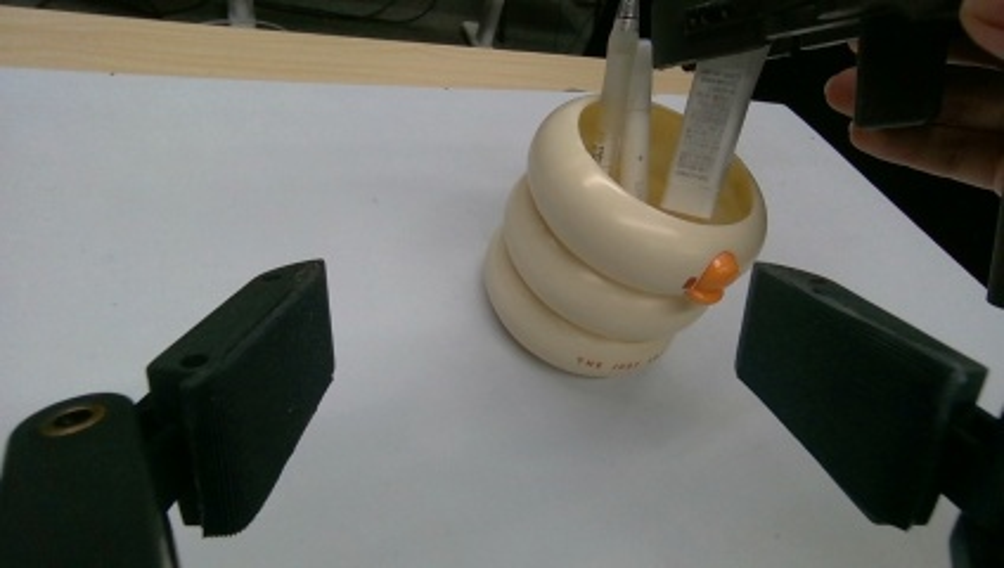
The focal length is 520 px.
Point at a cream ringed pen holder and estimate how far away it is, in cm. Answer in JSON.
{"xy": [607, 268], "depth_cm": 18.9}
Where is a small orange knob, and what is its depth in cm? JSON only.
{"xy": [706, 289], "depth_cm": 18.7}
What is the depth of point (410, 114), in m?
0.34
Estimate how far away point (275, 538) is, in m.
0.17
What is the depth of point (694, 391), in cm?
26.3
